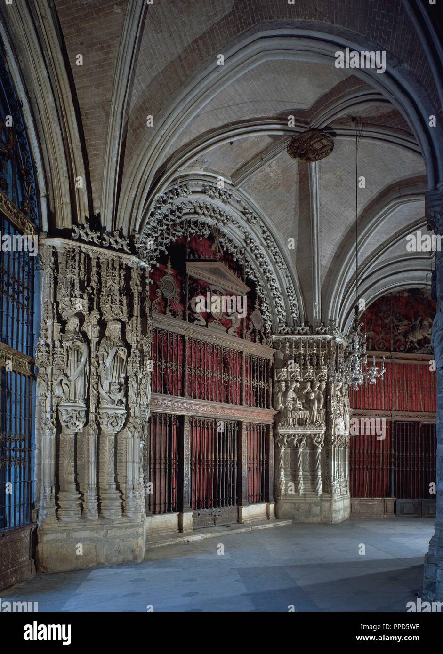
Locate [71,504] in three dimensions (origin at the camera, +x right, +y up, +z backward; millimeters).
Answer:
(-1998, -2371, -8148)

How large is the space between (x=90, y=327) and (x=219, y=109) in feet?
14.3

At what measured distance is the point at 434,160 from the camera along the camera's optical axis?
7.22m

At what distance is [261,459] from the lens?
1388cm

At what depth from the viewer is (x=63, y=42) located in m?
7.97

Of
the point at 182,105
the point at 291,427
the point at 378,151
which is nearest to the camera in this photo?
the point at 182,105

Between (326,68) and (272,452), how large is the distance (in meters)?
8.29

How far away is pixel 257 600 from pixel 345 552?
371 centimetres

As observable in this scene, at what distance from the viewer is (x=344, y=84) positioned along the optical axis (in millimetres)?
9688

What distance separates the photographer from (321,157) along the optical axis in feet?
37.4

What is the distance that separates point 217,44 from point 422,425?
1250cm

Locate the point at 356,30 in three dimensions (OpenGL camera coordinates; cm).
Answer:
(171, 376, -775)

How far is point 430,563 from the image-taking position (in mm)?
6500

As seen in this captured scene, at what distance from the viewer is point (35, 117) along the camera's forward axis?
8195 millimetres

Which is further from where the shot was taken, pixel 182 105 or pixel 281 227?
pixel 281 227

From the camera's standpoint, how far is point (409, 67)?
746 centimetres

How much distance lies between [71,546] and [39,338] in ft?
9.16

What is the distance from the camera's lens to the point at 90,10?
25.6 ft

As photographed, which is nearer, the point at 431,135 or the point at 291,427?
the point at 431,135

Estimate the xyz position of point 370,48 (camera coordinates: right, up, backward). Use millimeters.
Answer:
(1872, 3509, -7684)

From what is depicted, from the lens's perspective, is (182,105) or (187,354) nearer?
(182,105)

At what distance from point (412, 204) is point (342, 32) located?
6.00 meters

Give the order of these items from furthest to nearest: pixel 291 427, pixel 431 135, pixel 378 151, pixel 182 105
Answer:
pixel 291 427, pixel 378 151, pixel 182 105, pixel 431 135
